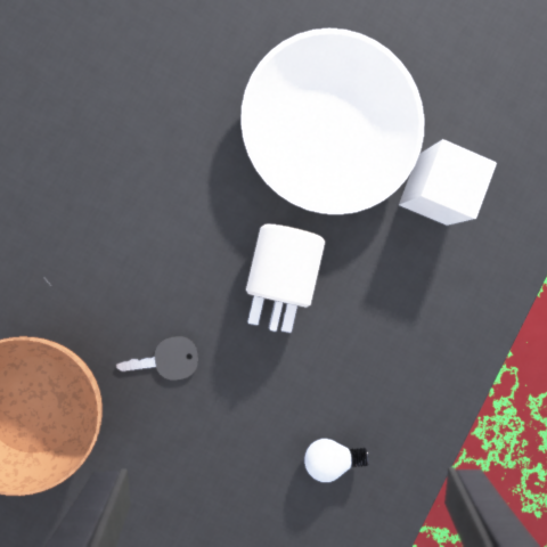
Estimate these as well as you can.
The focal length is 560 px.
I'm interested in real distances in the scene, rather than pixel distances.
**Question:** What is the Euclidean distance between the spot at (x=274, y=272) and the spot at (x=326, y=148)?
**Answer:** Approx. 9.8 cm

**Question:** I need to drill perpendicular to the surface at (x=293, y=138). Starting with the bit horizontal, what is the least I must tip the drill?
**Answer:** Approx. 90°

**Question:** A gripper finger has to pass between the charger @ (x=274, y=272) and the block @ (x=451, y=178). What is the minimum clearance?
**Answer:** Approx. 6.2 cm

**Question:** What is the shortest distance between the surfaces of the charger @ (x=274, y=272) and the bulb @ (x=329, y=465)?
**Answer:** Approx. 7.2 cm

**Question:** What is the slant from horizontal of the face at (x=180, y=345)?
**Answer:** Approx. 0°

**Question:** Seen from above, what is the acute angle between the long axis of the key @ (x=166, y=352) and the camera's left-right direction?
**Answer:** Approx. 7°

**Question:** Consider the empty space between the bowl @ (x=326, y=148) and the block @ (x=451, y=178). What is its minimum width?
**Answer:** Approx. 0.6 cm

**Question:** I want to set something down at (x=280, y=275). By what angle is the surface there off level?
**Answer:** Approx. 9°

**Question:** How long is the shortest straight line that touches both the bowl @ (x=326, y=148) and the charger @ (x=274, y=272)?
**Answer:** Approx. 1.5 cm

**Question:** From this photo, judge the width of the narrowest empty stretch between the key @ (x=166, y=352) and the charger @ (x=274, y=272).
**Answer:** Approx. 3.7 cm

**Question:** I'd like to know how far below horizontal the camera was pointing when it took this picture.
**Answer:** Approx. 83°

